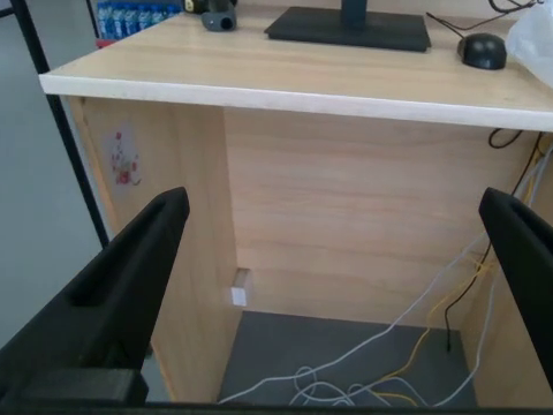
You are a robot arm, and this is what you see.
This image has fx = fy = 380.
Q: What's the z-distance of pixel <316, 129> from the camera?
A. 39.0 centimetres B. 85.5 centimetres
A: B
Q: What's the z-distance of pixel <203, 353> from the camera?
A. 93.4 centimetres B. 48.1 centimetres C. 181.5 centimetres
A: A
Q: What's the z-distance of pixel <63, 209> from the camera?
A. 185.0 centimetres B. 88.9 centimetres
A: A
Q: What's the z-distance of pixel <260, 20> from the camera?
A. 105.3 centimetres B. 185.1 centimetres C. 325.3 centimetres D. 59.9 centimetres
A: D
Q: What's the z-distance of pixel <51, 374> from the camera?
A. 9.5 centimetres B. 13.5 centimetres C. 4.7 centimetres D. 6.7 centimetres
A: D
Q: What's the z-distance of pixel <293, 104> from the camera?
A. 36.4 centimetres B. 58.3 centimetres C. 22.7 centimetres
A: A
